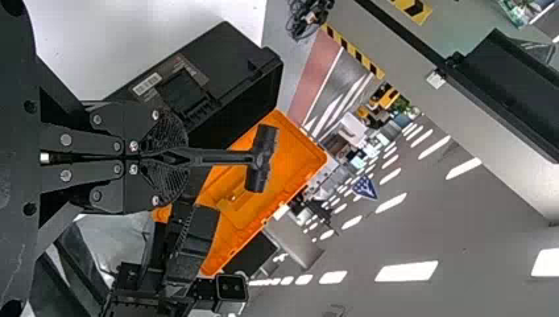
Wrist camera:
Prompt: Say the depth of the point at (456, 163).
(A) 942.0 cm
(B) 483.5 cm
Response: B

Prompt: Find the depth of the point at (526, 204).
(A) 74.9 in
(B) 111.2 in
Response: B

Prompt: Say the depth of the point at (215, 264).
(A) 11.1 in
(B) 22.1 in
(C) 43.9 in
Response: B

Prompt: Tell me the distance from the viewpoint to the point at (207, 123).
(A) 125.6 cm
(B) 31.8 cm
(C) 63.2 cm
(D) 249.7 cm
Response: C

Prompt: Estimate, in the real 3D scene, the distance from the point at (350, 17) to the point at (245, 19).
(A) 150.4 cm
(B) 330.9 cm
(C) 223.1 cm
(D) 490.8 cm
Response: C

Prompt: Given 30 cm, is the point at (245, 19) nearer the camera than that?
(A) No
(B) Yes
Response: A

